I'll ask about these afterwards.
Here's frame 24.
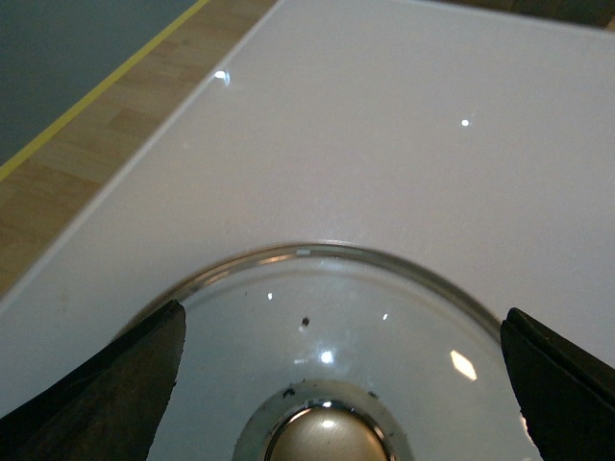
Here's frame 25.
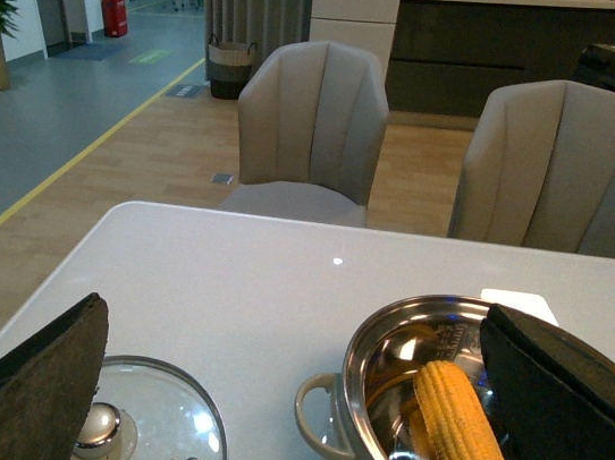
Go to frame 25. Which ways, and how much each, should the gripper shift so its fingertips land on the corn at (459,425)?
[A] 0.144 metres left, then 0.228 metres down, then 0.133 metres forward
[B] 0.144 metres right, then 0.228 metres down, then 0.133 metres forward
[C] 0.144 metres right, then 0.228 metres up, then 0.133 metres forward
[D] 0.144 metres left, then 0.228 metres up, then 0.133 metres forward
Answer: [B] 0.144 metres right, then 0.228 metres down, then 0.133 metres forward
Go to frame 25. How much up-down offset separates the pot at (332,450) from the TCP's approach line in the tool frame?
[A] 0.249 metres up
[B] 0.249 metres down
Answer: [B] 0.249 metres down
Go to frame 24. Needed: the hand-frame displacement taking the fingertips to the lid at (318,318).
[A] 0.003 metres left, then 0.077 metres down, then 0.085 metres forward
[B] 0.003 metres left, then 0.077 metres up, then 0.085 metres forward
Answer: [A] 0.003 metres left, then 0.077 metres down, then 0.085 metres forward
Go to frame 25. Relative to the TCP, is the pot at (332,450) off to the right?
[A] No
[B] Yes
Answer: [B] Yes
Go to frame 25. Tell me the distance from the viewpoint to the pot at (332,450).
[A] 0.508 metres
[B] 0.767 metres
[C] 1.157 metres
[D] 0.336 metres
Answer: [D] 0.336 metres
